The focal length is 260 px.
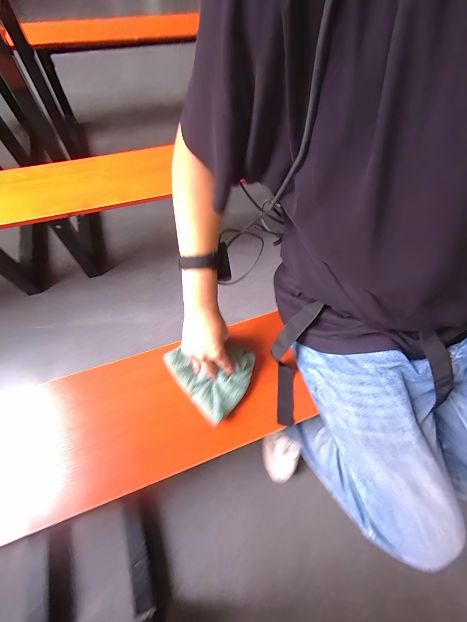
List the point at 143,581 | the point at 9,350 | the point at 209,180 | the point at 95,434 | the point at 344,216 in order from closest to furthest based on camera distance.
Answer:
the point at 344,216 → the point at 209,180 → the point at 95,434 → the point at 143,581 → the point at 9,350

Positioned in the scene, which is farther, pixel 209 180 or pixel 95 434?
pixel 95 434

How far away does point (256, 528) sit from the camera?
2.499 ft

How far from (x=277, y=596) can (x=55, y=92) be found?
7.568 feet

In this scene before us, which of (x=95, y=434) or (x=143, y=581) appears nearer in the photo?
(x=95, y=434)

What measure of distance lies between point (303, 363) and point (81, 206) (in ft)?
2.371

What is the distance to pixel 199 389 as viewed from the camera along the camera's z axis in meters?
0.509

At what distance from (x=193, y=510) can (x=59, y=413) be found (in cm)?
49.7

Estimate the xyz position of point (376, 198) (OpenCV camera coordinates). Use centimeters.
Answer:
(10.8, -8.5, 19.7)

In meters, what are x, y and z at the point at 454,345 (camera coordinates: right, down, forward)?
(0.338, 0.052, 0.396)

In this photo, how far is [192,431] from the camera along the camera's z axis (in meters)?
0.497

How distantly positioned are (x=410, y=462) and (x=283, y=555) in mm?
626

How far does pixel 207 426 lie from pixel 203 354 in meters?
0.163

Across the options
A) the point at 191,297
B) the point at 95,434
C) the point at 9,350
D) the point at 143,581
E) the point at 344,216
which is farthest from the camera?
the point at 9,350

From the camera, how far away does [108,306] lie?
103.2 centimetres

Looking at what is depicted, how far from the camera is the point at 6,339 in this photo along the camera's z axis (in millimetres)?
982

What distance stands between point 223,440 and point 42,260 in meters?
1.006

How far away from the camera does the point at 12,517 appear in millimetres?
428

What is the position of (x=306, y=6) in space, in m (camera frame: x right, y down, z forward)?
(0.040, -0.167, 0.142)

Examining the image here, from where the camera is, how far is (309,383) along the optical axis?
483 mm

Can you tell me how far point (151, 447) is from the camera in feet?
1.566

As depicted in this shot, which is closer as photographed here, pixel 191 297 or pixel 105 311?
pixel 191 297

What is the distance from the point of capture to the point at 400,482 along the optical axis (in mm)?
375
